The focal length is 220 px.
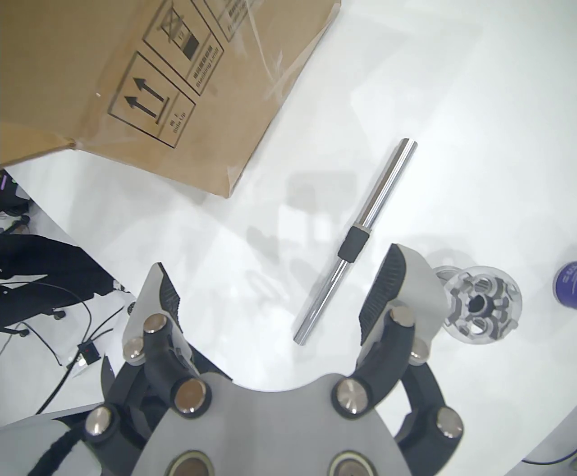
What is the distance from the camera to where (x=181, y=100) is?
5.21 inches

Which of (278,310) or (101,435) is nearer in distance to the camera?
(101,435)

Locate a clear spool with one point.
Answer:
(481, 305)

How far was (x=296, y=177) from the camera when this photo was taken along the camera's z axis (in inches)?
9.17

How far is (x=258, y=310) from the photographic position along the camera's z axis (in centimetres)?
25.2

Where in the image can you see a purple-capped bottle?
[568,284]

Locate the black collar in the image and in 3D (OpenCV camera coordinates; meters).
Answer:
[354, 244], at (0.075, 0.004, 0.204)

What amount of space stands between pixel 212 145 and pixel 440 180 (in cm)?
21.1

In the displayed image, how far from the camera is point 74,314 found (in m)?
1.191

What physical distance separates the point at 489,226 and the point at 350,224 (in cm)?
12.7

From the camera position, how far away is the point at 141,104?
11.5 cm

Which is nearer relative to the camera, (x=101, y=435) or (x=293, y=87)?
(x=101, y=435)

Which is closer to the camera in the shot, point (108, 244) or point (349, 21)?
point (349, 21)

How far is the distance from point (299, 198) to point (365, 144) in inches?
3.42

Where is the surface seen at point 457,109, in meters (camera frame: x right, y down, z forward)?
(0.173, -0.124, 0.185)

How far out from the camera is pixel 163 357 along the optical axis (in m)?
0.069

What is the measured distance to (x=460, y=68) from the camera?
18.0cm

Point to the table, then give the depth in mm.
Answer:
(451, 80), 184 mm

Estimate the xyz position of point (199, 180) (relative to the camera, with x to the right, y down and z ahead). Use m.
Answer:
(-0.068, -0.053, 0.193)

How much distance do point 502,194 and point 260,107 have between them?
24.1 cm

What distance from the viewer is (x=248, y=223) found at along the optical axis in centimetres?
25.3
